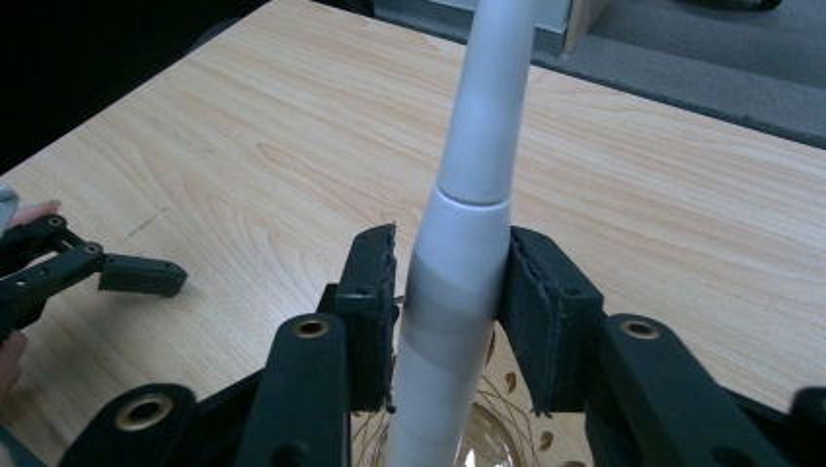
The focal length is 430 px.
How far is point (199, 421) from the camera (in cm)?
5.8
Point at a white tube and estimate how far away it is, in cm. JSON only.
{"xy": [462, 240], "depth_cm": 8.3}
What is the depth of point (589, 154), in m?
0.282
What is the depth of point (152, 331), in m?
0.236
